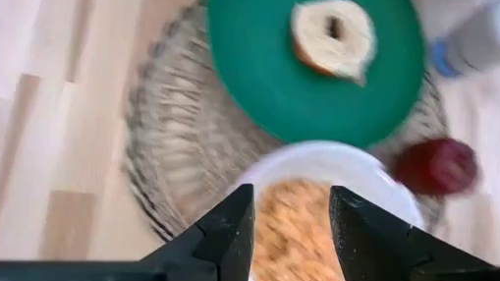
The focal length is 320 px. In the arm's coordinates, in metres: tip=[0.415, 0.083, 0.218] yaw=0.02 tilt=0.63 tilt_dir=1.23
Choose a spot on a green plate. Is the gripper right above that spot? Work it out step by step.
Green plate: pixel (308, 106)
Where the gripper would land: (219, 209)
Offset right in the picture ≈ 0.091 m
Offset up in the picture ≈ 0.110 m
Picture right, in the arm's axes = (cos(yaw), sin(yaw)) = (cos(0.02), sin(0.02)) = (1.000, 0.020)
Picture up, in the arm's axes = (-sin(yaw), cos(yaw)) = (-0.020, 1.000)
Move = offset right × picture right + offset up × picture up = 0.091 × (1.000, 0.020) + 0.110 × (-0.020, 1.000) = (0.089, 0.112) m
Goal = tip + move = (0.415, 0.083) + (0.089, 0.112) = (0.504, 0.195) m
Distance to move = √(0.089² + 0.112²) = 0.143 m
Lined up (within 0.02 m)? 0.143 ≥ 0.02, so no
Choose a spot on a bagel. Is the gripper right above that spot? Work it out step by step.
Bagel: pixel (332, 24)
Where the gripper would land: (219, 209)
Offset right in the picture ≈ 0.111 m
Offset up in the picture ≈ 0.198 m
Picture right, in the arm's axes = (cos(yaw), sin(yaw)) = (cos(0.02), sin(0.02)) = (1.000, 0.020)
Picture up, in the arm's axes = (-sin(yaw), cos(yaw)) = (-0.020, 1.000)
Move = offset right × picture right + offset up × picture up = 0.111 × (1.000, 0.020) + 0.198 × (-0.020, 1.000) = (0.107, 0.200) m
Goal = tip + move = (0.415, 0.083) + (0.107, 0.200) = (0.522, 0.283) m
Distance to move = √(0.107² + 0.200²) = 0.227 m
Lined up (within 0.02 m)? 0.227 ≥ 0.02, so no
